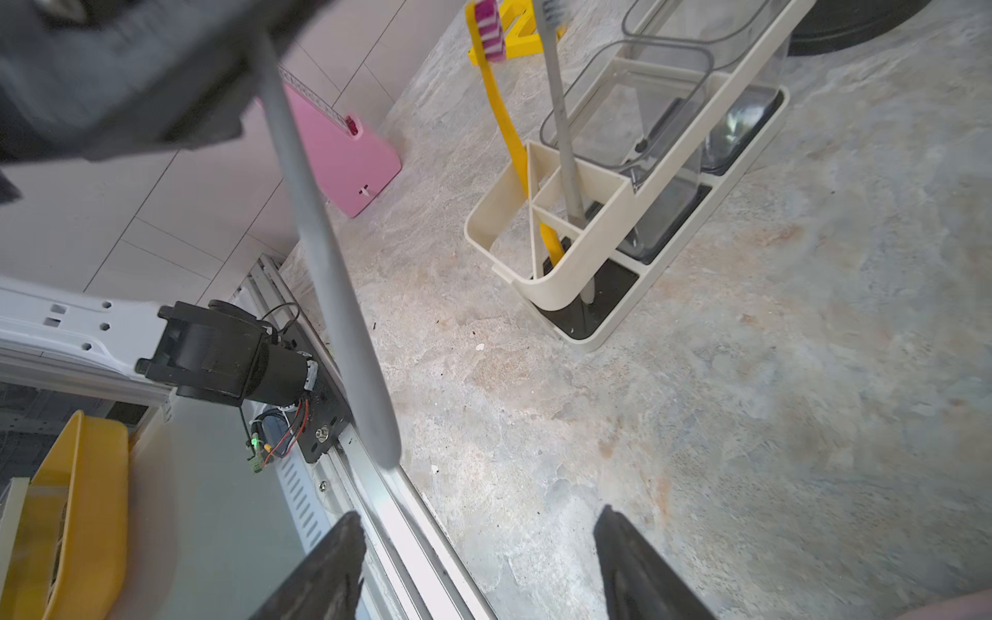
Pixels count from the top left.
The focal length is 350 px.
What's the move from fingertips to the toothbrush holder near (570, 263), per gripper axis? In the tool frame, the toothbrush holder near (570, 263) is offset from the fingertips by 1.9 inches right, 1.3 inches up and 4.8 inches forward.
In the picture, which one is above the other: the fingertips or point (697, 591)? In the picture, the fingertips are above point (697, 591).
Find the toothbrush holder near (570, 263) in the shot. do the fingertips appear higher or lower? In the shot, the fingertips appear lower than the toothbrush holder near (570, 263).
